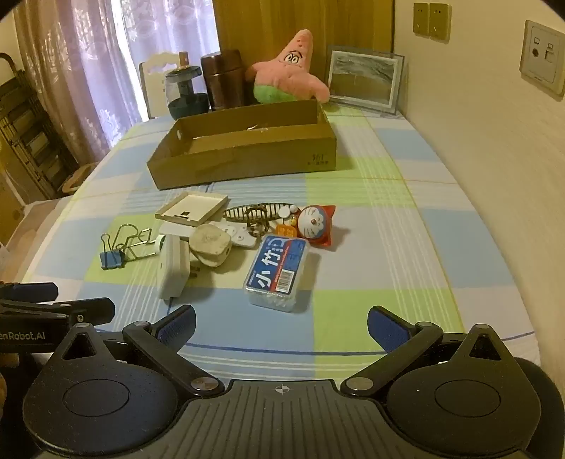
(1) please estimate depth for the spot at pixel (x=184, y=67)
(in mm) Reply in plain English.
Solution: The spot at pixel (x=184, y=67) is at a depth of 576 millimetres.
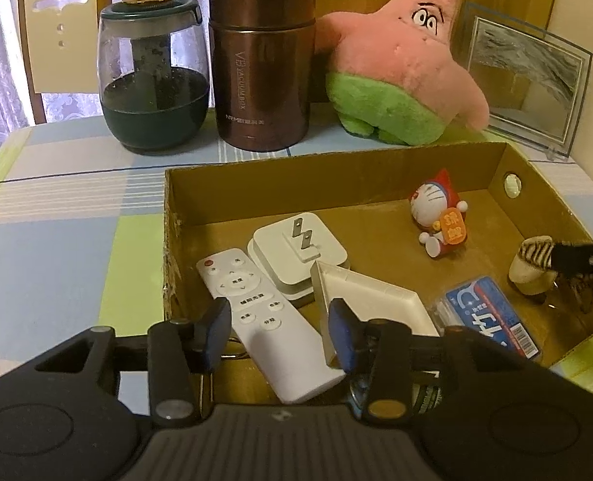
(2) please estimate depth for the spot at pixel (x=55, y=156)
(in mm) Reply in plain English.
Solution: The spot at pixel (x=55, y=156) is at a depth of 355 millimetres.
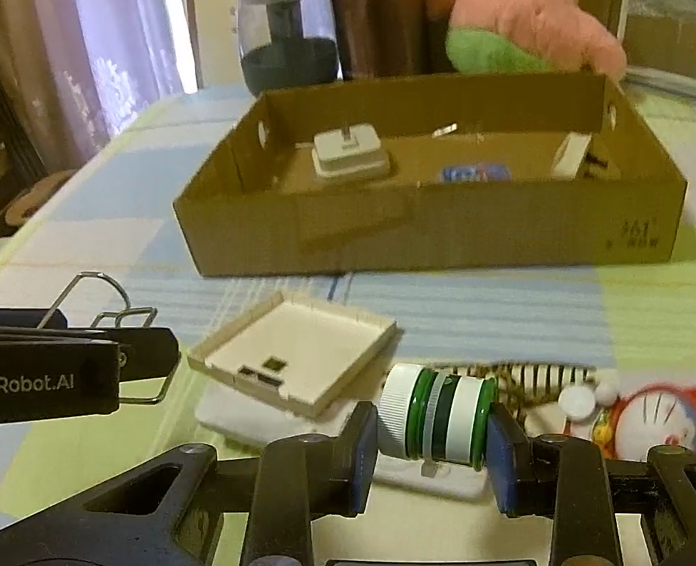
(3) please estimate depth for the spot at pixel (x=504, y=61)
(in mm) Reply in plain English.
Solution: The spot at pixel (x=504, y=61) is at a depth of 507 millimetres.
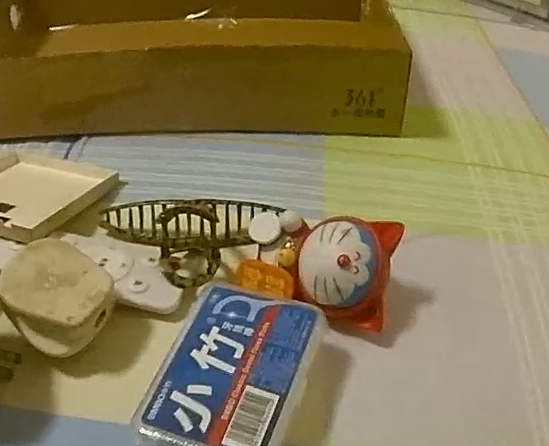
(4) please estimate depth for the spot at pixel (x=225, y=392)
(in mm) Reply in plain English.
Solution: The spot at pixel (x=225, y=392) is at a depth of 219 millimetres.
